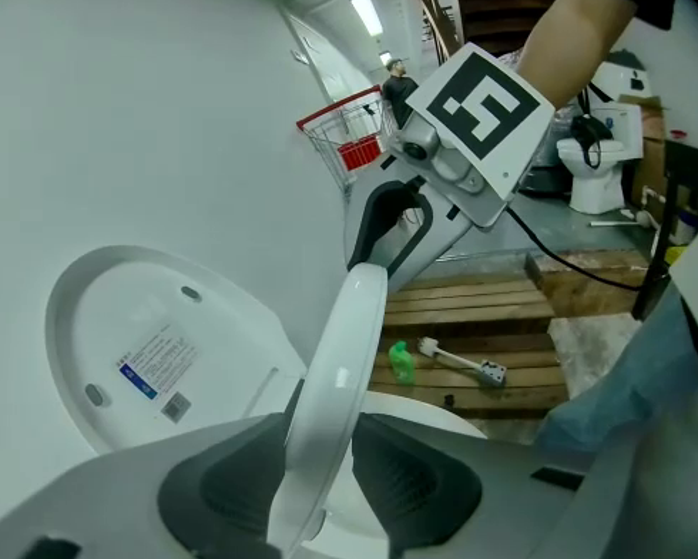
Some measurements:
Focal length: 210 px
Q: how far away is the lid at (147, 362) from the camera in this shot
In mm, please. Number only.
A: 264
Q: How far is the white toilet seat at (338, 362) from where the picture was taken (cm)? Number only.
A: 9.2
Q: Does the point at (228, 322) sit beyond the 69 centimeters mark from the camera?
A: no
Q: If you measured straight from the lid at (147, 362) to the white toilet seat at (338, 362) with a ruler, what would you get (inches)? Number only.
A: 15.8
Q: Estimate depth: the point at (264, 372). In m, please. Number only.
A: 0.464
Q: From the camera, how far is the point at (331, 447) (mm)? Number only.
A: 75
